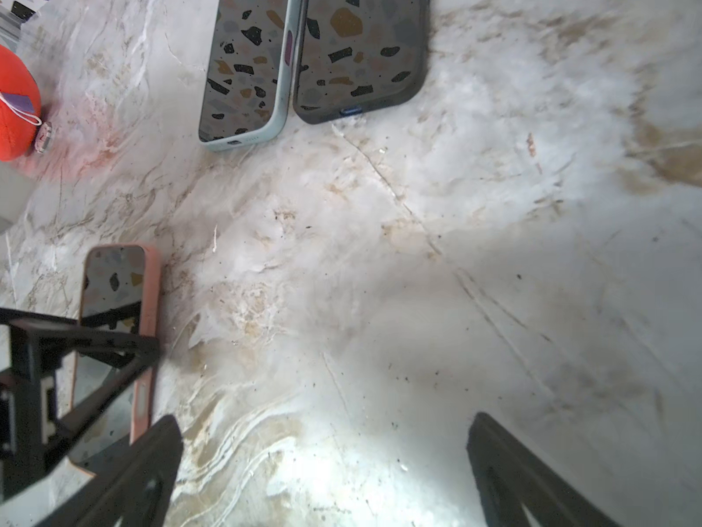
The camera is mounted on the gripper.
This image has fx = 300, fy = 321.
the salmon-pink phone case seen at (113, 280) forward separation from fingertips along the gripper's axis - 12.5 centimeters
the thin salmon-pink rubbery case seen at (143, 387) forward separation from fingertips along the gripper's axis - 7.9 centimeters
required lateral move for the thin salmon-pink rubbery case seen at (143, 387) - Left
lateral correction for the salmon-pink phone case seen at (113, 280) - Left
